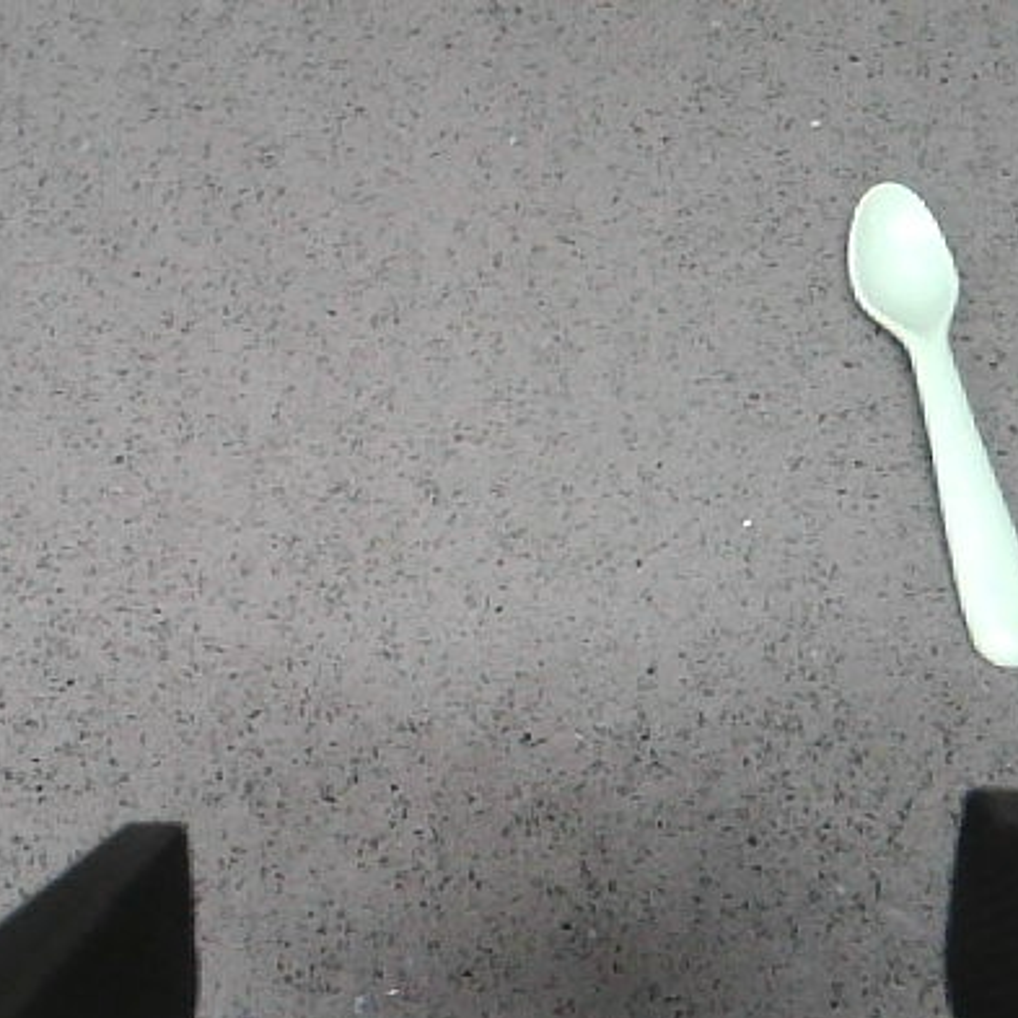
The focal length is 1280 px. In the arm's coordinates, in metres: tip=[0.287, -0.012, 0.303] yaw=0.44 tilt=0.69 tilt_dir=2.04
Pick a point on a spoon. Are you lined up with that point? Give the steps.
Spoon: at (902, 273)
Going straight down, the gripper lands at: (566, 943)
Error right in the picture: about 0.104 m
Error up in the picture: about 0.201 m
Picture right, in the arm's axes = (cos(yaw), sin(yaw)) = (cos(0.44), sin(0.44)) = (0.905, 0.426)
Picture up, in the arm's axes = (-sin(yaw), cos(yaw)) = (-0.426, 0.905)
Move = error right * picture right + error up * picture up = 0.104 * (0.905, 0.426) + 0.201 * (-0.426, 0.905) = (0.008, 0.226) m
New position = tip + move = (0.287, -0.012) + (0.008, 0.226) = (0.295, 0.214) m
Distance to move = sqrt(0.008^2 + 0.226^2) = 0.226 m
Lined up (within 0.02 m)? 0.226 >= 0.02, so no
